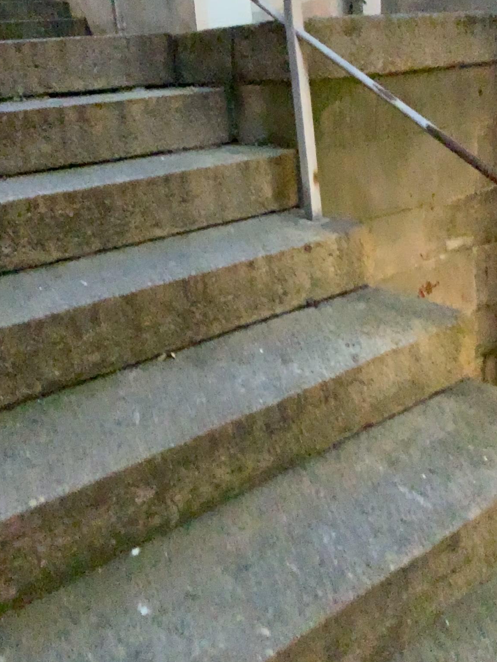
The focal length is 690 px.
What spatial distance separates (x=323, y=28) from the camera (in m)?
1.95

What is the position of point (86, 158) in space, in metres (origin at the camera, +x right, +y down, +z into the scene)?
(-0.45, -0.48, 1.88)

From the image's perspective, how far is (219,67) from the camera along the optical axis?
2.16 meters

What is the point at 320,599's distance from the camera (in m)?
1.05

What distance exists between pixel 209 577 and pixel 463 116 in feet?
5.96

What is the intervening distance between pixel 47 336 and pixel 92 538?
15.6 inches

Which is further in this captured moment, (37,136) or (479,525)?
(37,136)

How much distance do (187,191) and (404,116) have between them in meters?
0.60

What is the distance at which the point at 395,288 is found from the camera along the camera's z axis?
230 centimetres

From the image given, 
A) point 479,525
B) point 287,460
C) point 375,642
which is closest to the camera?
point 375,642

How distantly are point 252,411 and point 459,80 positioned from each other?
1547 millimetres

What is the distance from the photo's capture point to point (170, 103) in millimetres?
2009

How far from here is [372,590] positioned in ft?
3.54

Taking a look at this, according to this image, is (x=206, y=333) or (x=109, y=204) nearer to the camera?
(x=206, y=333)

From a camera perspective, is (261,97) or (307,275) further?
(261,97)

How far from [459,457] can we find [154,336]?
67 cm

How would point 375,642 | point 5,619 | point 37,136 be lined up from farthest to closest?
1. point 37,136
2. point 375,642
3. point 5,619

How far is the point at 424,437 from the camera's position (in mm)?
1442

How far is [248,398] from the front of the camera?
1.30 m

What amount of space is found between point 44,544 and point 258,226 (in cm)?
105

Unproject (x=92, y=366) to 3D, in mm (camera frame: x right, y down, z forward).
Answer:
(-312, 70, 1385)

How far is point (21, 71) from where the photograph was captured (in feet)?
6.70

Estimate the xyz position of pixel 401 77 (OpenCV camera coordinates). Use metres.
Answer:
(0.48, -0.80, 2.11)
